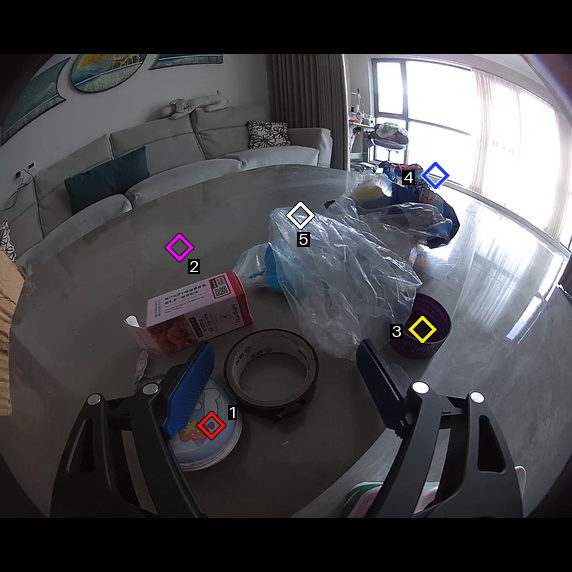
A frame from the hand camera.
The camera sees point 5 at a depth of 11.7 cm.
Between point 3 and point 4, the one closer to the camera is point 3.
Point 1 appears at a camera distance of 8.1 cm.
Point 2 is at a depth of 24.4 cm.
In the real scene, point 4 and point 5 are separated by 380.0 cm, point to point.
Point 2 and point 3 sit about 26.4 cm from each other.
